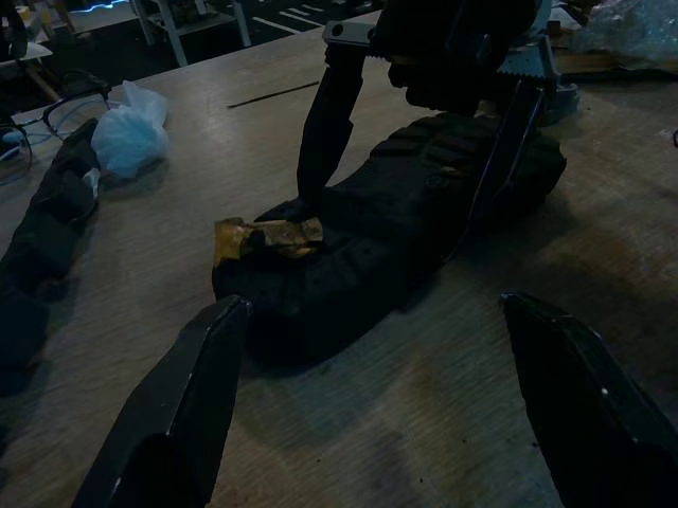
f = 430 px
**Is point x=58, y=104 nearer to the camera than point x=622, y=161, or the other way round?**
point x=622, y=161

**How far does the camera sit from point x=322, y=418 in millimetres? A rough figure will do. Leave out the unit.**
163

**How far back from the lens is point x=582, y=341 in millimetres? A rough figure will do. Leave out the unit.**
79

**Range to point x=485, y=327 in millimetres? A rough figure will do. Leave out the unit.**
188

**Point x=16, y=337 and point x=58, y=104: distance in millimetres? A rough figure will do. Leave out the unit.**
347

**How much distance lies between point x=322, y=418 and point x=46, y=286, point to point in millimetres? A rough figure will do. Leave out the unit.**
189

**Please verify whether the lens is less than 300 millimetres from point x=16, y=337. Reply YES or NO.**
YES

